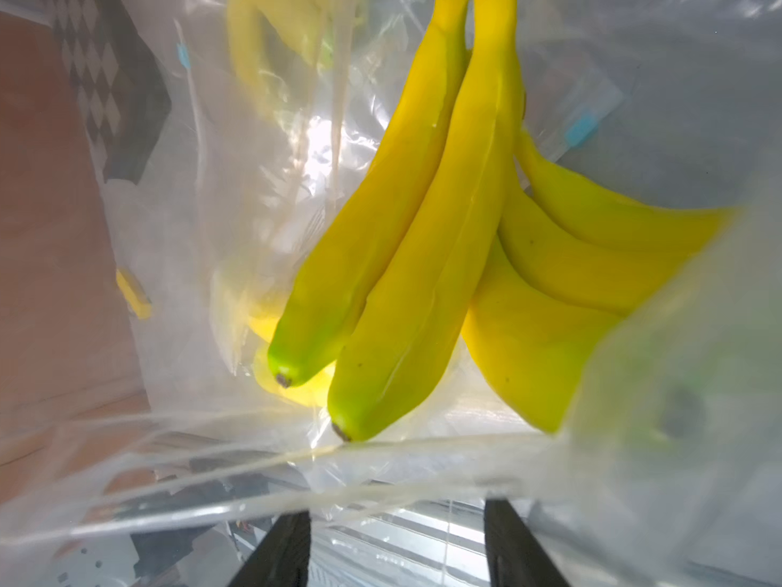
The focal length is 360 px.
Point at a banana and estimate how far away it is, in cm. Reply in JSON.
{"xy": [394, 358], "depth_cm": 10.7}
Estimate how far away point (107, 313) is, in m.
0.658
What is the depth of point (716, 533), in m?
0.189
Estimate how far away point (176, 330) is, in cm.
53.4
